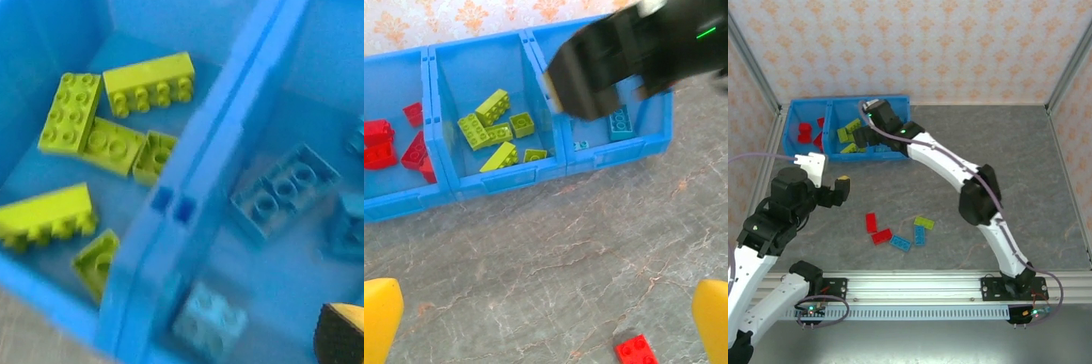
the surface at (207,51)–the containers @ (189,202) distance: 18.7 cm
depth to the surface at (302,75): 30.3 cm
nearer the camera, the containers @ (189,202) or the surface at (207,51): the containers @ (189,202)
nearer to lens (the surface at (199,125) / the surface at (265,248)): the surface at (199,125)
d(the surface at (134,279), the surface at (199,125)): 7.3 cm
